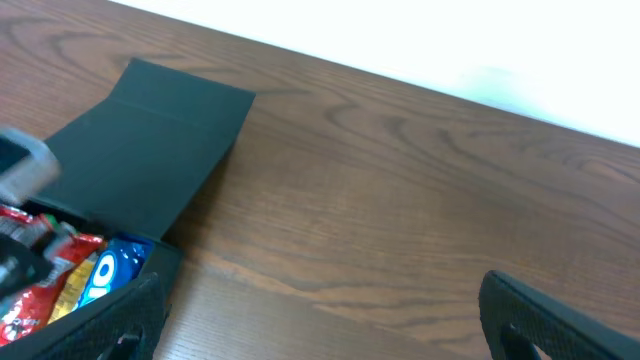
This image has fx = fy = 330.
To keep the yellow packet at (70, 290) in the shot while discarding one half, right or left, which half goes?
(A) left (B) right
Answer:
B
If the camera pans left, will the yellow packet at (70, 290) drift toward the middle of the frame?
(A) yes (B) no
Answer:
A
